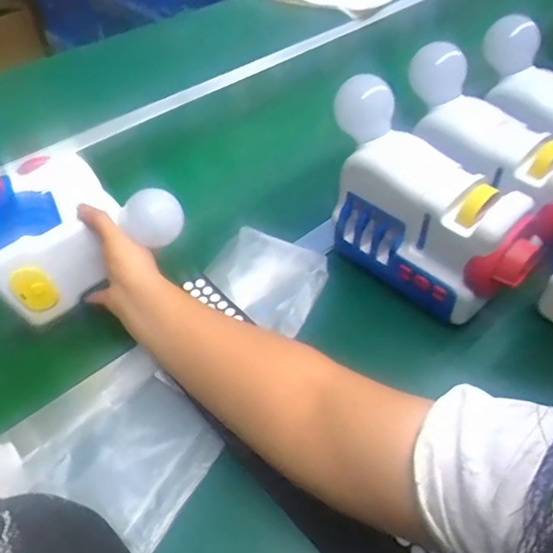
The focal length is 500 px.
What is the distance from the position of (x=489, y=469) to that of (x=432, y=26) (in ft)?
1.640

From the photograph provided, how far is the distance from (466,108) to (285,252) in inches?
9.90

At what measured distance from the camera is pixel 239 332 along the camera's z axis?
1.324 feet

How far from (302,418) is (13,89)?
1.285m

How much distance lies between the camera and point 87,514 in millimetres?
373

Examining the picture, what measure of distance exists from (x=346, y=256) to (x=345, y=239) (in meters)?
0.020

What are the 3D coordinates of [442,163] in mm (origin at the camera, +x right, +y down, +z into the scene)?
(164, -112, 494)

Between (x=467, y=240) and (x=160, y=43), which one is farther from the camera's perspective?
(x=160, y=43)

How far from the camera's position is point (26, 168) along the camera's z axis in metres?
0.590

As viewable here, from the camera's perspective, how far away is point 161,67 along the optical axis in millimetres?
1318

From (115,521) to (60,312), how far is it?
0.709 ft

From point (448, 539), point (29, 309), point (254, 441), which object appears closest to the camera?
point (448, 539)

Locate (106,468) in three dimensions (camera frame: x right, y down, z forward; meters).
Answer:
(-0.144, 0.163, 0.423)

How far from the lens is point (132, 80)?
52.10 inches

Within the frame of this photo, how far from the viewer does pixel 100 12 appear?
5.397 ft

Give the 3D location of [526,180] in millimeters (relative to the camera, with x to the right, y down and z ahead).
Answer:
(251, -97, 502)

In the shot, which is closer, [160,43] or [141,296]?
[141,296]

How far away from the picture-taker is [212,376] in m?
0.390

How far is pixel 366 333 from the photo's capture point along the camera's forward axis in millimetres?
574

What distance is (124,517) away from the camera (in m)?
0.399

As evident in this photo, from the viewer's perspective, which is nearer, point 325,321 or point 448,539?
point 448,539

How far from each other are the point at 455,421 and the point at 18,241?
0.413 metres

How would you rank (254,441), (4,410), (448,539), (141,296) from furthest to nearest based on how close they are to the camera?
(4,410)
(141,296)
(254,441)
(448,539)
